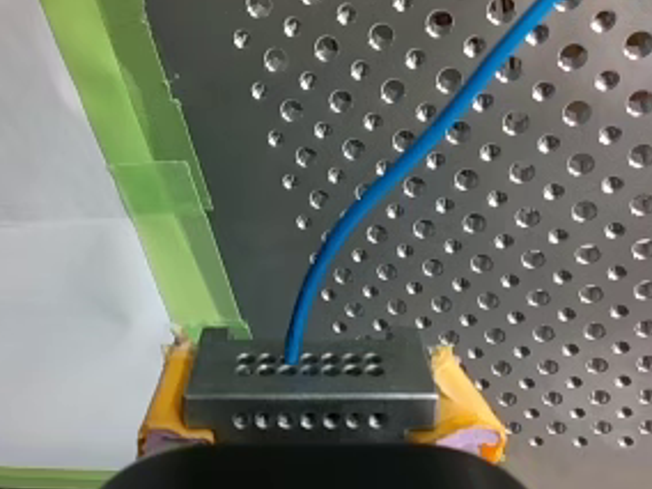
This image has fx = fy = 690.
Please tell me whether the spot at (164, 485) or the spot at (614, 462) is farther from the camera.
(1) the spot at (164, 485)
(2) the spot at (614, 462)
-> (2)
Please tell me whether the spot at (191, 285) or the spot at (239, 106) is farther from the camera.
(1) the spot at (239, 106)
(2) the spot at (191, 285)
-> (2)
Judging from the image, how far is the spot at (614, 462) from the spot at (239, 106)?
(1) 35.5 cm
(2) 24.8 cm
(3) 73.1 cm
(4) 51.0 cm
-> (2)
